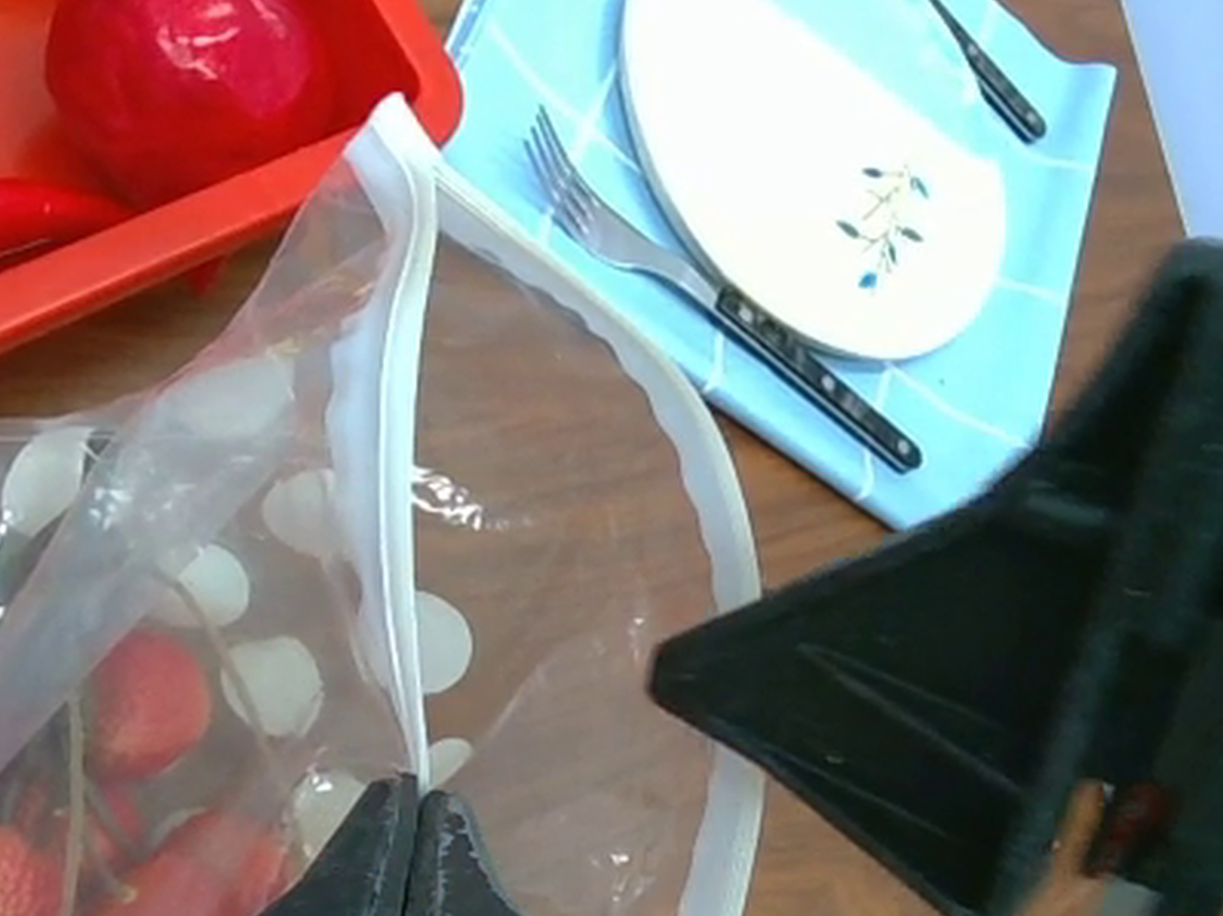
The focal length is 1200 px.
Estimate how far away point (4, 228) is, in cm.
32.0
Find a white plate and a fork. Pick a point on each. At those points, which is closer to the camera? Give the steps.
White plate: pixel (804, 102), depth ≈ 50.3 cm
Fork: pixel (577, 206), depth ≈ 44.0 cm
Depths: 44.0 < 50.3
Closer to the camera: fork
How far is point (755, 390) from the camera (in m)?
0.47
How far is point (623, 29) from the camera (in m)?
0.46
